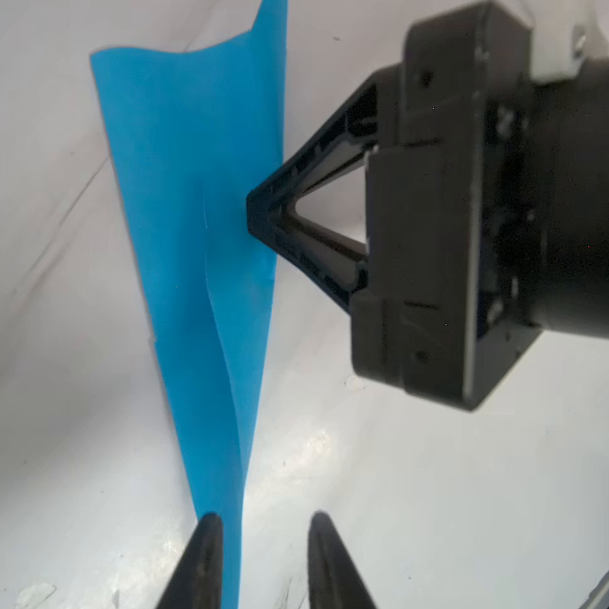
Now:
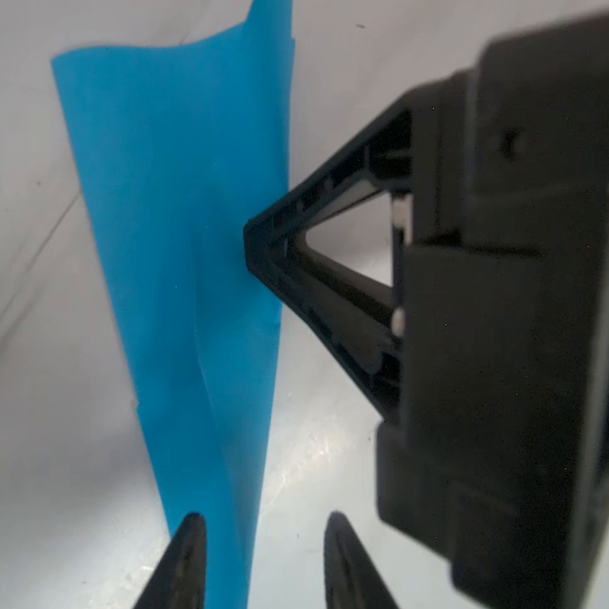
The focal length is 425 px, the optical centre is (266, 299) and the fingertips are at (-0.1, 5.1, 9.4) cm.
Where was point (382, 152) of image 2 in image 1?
[358, 120]
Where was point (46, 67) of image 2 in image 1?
[84, 61]
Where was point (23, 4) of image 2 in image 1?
[65, 10]
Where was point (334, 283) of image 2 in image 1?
[321, 238]
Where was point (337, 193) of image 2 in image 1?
[324, 155]
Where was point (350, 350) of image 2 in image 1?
[334, 279]
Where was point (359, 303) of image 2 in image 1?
[342, 251]
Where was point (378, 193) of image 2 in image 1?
[356, 161]
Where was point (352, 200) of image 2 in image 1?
[336, 166]
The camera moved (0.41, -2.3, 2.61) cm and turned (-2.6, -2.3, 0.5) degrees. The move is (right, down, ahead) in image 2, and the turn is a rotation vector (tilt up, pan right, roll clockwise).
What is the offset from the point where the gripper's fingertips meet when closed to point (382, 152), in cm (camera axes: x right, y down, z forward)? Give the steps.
Match in image 1: (358, 120)
Lens distortion: small, but non-square pixels can throw off triangulation
Depth by eye ≈ 8.3 cm
Right of the camera ≈ 2.3 cm
Down from the camera ≈ -2.7 cm
Offset = (right, down, depth) - fingertips = (2.3, -2.7, 8.3) - (-0.1, 5.1, 9.4) = (2.4, -7.8, -1.1) cm
Is that point where the fingertips would close? no
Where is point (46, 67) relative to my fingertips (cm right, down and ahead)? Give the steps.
Match in image 1: (84, 61)
Lens distortion: small
Corrected for the turn = (84, 61) rotated by (2.6, 2.3, -0.5) degrees = (97, 41)
Disparity in x = 97 - 46 = 51 px
Pixels from centre = 97 - 266 = -169 px
Depth = (focal length · move right - pixels from centre · move ahead) / disparity = (425 · 0.41 - (-169) · 2.61) / 51 = (174.25 - (-441.09)) / 51 = 615.34 / 51 = 12.1 cm
Right of the camera ≈ -6.3 cm
Down from the camera ≈ -6.2 cm
Offset = (right, down, depth) - fingertips = (-6.3, -6.2, 12.1) - (-0.1, 5.1, 9.4) = (-6.2, -11.3, 2.7) cm
Is that point where the fingertips would close? no
